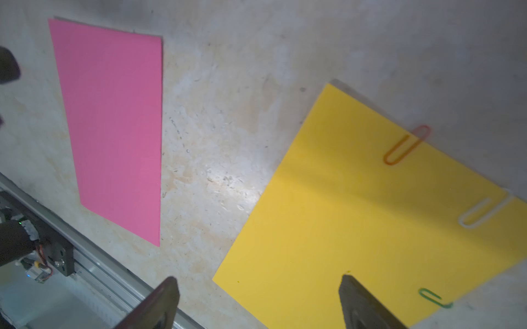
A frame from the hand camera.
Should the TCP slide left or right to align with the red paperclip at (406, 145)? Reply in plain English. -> For alignment with the red paperclip at (406, 145), the direction of travel is right.
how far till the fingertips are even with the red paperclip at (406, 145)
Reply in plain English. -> The axial distance from the jaws to the red paperclip at (406, 145) is 4.7 centimeters.
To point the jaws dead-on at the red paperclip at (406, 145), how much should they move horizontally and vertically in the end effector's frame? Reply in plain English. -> The alignment correction needed for the red paperclip at (406, 145) in the gripper's own frame is 8.9 centimeters right and 5.2 centimeters up.
